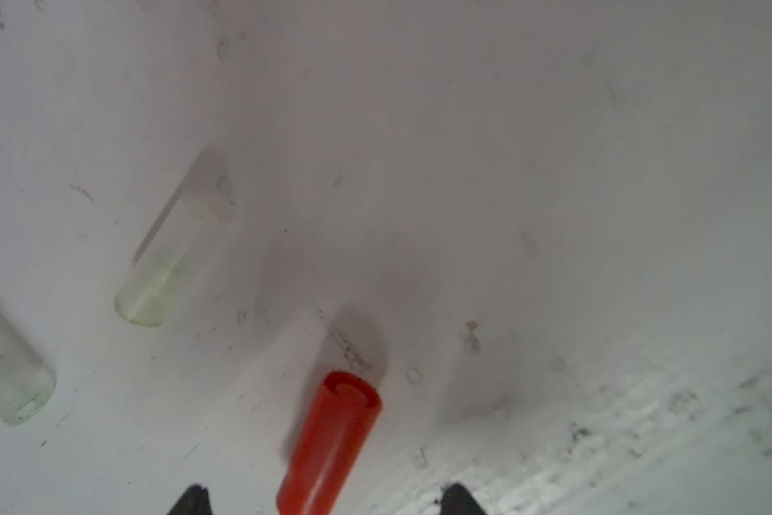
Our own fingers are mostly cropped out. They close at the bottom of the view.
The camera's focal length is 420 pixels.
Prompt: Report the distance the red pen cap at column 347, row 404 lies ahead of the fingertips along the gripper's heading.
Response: 2.1 centimeters

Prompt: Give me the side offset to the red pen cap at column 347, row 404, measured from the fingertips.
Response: right 0.7 centimeters

